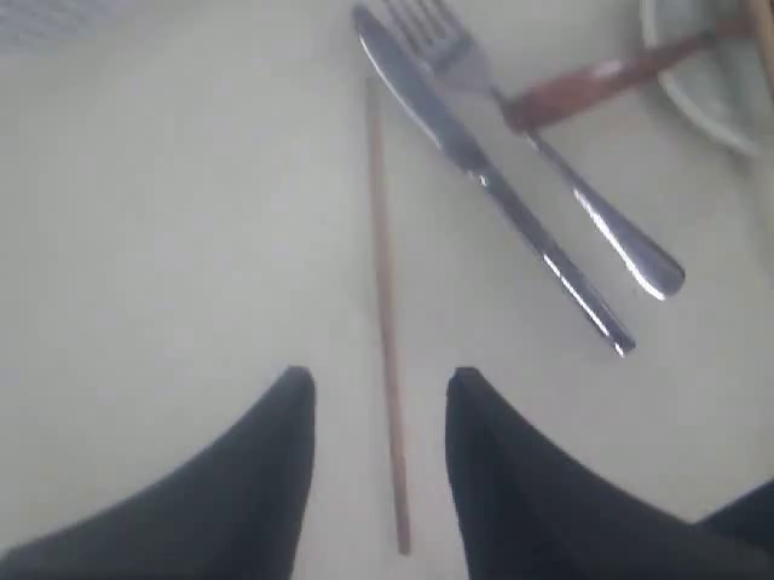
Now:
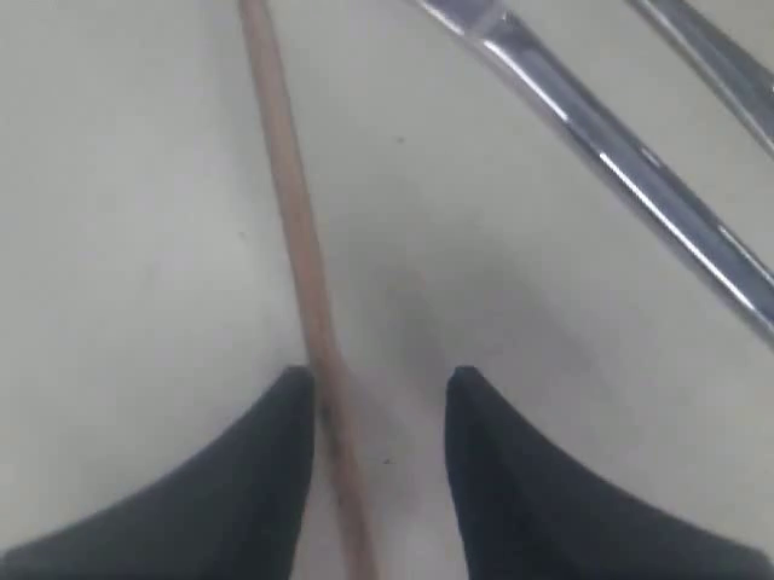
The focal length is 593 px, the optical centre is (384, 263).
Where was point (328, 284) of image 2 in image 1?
[392, 283]
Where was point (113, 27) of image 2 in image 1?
[304, 149]
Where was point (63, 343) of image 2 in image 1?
[266, 295]
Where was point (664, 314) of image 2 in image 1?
[548, 316]
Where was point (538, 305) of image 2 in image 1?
[490, 304]
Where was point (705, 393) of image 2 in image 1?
[562, 354]
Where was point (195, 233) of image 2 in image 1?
[332, 252]
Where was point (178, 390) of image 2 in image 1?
[317, 323]
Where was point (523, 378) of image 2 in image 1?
[478, 338]
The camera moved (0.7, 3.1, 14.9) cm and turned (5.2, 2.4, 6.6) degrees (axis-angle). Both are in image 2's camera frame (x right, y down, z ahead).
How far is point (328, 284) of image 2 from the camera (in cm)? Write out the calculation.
In image 1: (392, 283)
Lens distortion: small
Corrected for the turn = (392, 283) rotated by (-5.2, -2.4, -6.6) degrees = (373, 337)
Shift in y = 337 - 284 = 53 px
Pixels from centre = 337 - 263 = 74 px
Depth = (focal length * move down - pixels from centre * move ahead) / shift = (593 * 3.1 - 74 * 14.9) / 53 = (1838.3 - 1102.6) / 53 = 735.7 / 53 = 13.9 cm
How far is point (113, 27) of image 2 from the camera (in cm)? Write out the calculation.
In image 1: (304, 149)
Lens distortion: small
Corrected for the turn = (304, 149) rotated by (-5.2, -2.4, -6.6) degrees = (270, 215)
Shift in y = 215 - 27 = 188 px
Pixels from centre = 215 - 263 = -48 px
Depth = (focal length * move down - pixels from centre * move ahead) / shift = (593 * 3.1 - (-48) * 14.9) / 188 = (1838.3 - (-715.2)) / 188 = 2553.5 / 188 = 13.6 cm
